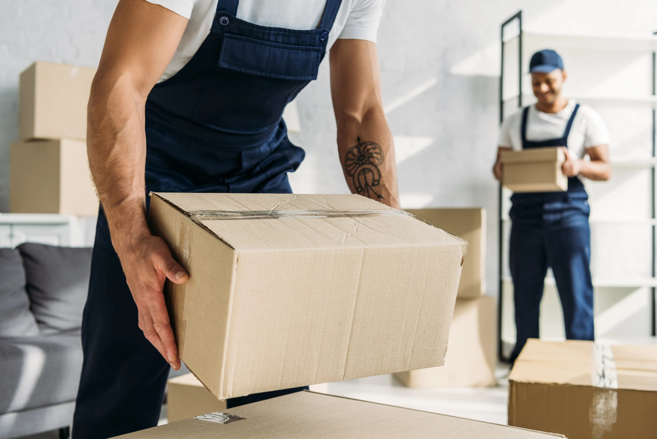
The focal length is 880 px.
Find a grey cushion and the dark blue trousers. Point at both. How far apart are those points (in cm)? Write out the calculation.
Grey cushion: pixel (56, 283), depth ≈ 427.9 cm
Dark blue trousers: pixel (556, 251), depth ≈ 449.3 cm
Difference across the image ≈ 250.1 cm
Depth difference = 449.3 - 427.9 = 21.4 cm
Total distance = √(difference across the image² + depth difference²) = √(250.1² + 21.4²) = 251.0 cm
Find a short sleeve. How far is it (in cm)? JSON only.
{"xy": [595, 129], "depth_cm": 457.8}
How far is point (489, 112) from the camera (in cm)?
558.5
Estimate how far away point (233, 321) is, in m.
2.134
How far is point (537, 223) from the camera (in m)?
4.590
